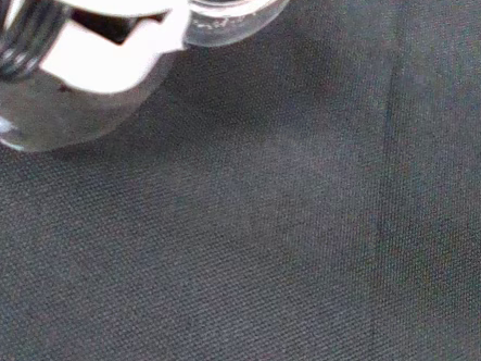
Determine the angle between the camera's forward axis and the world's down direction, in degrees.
33
